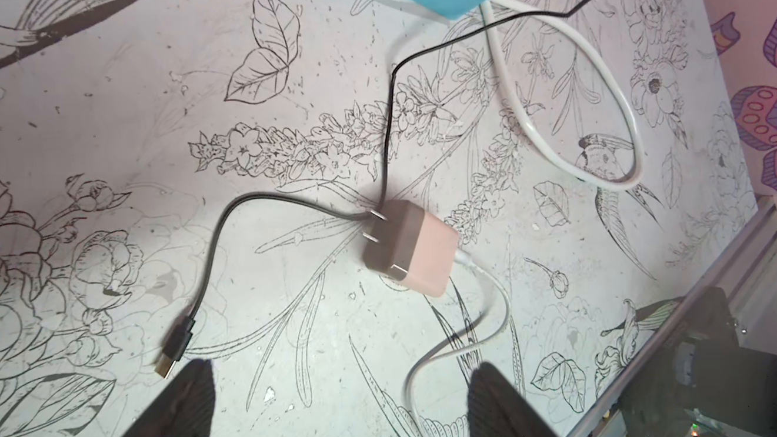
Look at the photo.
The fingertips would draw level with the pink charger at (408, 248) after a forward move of 11.2 cm.
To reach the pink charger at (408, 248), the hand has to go right.
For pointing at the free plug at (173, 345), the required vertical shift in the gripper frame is down.
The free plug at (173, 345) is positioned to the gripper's left.
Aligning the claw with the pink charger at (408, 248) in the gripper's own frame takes 3.6 cm right and 5.1 cm down.
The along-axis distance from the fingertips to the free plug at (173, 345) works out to 6.4 cm.
